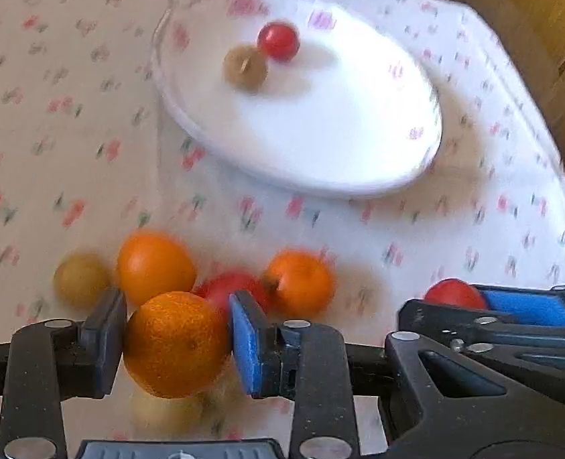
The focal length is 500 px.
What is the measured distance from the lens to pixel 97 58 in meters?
0.293

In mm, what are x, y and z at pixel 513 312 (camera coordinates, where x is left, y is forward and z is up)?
(-95, 188, -35)

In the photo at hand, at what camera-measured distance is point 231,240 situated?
0.255m

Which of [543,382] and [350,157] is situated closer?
[543,382]

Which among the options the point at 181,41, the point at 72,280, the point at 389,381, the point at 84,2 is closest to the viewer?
the point at 389,381

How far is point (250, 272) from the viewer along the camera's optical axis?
0.249 metres

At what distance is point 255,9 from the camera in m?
0.335

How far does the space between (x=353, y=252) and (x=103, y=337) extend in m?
0.184

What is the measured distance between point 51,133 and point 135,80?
0.223 feet

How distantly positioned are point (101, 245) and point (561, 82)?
0.888 metres

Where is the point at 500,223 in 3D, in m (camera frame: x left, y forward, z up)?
(-0.152, 0.325, 0.002)

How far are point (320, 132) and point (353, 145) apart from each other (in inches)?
0.88

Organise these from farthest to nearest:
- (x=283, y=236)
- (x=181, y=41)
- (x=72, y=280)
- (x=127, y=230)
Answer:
(x=181, y=41) > (x=283, y=236) > (x=127, y=230) > (x=72, y=280)

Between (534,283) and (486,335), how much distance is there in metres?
0.188

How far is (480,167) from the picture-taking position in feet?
1.134

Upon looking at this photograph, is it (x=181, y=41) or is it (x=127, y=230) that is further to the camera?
(x=181, y=41)

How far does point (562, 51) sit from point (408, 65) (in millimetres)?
671

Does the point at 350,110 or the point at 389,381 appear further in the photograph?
the point at 350,110

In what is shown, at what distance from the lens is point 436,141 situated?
29.1 centimetres

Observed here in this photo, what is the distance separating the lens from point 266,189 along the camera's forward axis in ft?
0.909

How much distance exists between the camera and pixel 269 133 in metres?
0.294

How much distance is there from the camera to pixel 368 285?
0.267 m

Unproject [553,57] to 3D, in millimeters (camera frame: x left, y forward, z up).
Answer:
(-533, 817, 303)
